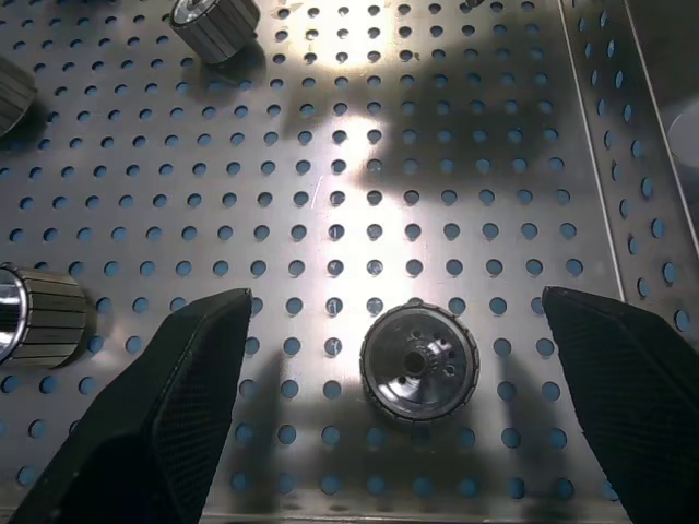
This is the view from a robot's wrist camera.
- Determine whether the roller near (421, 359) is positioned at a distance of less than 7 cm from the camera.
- No
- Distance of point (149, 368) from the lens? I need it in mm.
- Roughly 66 mm
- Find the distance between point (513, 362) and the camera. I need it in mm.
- Roughly 145 mm
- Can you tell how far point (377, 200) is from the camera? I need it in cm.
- Roughly 17.1 cm
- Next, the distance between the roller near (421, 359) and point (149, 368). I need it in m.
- Roughly 0.083 m
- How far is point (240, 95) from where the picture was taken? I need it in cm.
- Roughly 19.3 cm
